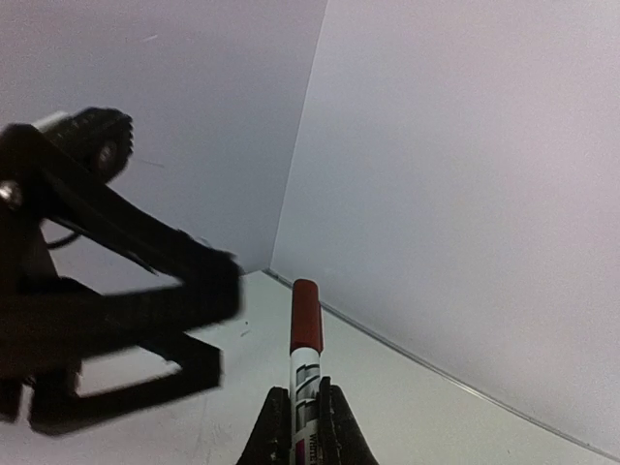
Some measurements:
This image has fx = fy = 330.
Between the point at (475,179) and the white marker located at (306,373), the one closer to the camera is the white marker located at (306,373).
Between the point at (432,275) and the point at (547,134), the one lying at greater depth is the point at (432,275).
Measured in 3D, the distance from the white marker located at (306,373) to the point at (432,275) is 53.8 cm.
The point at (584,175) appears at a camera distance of 38.5 cm.
